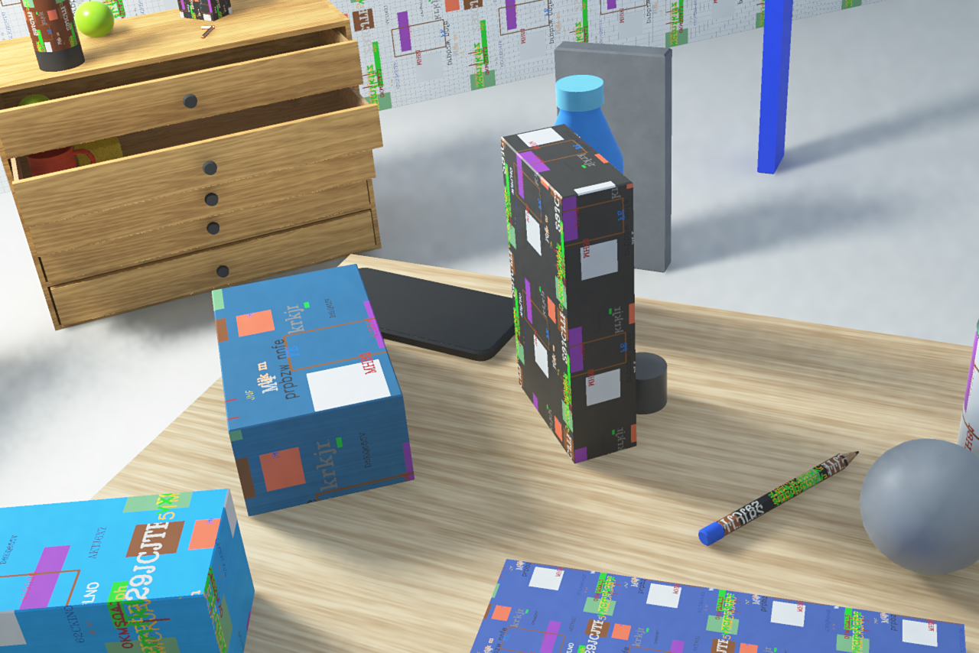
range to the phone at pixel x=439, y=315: 831 mm
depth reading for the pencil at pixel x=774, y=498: 641 mm
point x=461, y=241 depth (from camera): 2739 mm
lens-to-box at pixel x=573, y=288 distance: 631 mm
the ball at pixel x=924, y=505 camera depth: 559 mm
